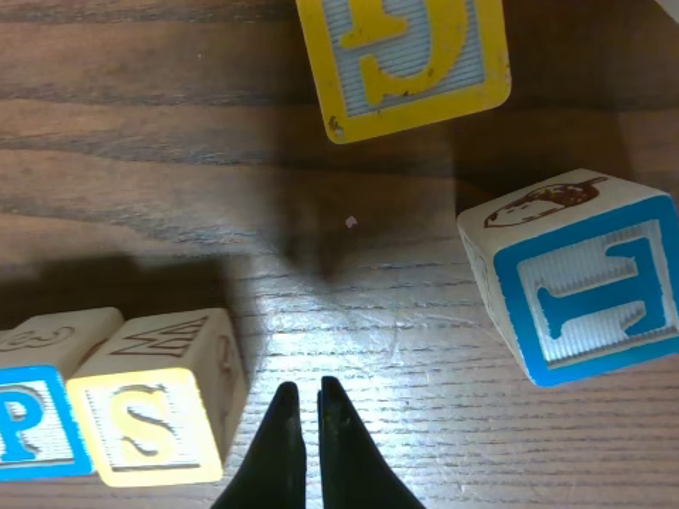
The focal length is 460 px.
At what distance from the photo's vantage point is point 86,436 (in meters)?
0.10

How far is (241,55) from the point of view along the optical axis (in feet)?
0.33

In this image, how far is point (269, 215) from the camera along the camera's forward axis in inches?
4.44

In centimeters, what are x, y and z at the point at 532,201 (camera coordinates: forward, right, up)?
(9.8, 3.9, 1.1)

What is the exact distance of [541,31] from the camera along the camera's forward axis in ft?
0.33

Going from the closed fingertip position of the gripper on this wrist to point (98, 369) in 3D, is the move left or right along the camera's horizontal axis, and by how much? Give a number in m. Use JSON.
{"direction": "left", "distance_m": 0.043}

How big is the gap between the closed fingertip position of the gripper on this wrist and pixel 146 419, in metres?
0.03

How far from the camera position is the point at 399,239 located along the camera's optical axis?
0.373ft

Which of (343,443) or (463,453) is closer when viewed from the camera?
(343,443)

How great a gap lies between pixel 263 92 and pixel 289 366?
0.234 ft

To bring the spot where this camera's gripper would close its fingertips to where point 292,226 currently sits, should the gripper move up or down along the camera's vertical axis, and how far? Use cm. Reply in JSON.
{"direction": "up", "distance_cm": 4.1}

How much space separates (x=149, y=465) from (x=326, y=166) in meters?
0.08

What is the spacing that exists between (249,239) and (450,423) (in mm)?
74

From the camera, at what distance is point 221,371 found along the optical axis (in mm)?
110

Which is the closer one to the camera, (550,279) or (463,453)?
(550,279)

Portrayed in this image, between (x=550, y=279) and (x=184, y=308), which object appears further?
(x=184, y=308)

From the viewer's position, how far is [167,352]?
0.10 metres

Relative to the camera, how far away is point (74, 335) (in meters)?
0.11

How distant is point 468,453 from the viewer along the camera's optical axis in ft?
0.43

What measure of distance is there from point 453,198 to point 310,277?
4.0 cm

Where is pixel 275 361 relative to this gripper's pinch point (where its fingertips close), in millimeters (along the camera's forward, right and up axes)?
(30, -9, 5)

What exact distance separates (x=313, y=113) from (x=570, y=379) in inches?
2.99

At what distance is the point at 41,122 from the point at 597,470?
17.3 cm

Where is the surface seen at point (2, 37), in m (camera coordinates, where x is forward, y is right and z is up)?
(0.101, -0.081, 0.052)

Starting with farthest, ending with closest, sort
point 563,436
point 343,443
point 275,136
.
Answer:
point 563,436 > point 275,136 > point 343,443

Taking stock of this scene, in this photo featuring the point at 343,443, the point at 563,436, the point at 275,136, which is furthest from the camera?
the point at 563,436

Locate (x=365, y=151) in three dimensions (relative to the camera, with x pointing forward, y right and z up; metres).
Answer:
(0.108, 0.006, 0.024)
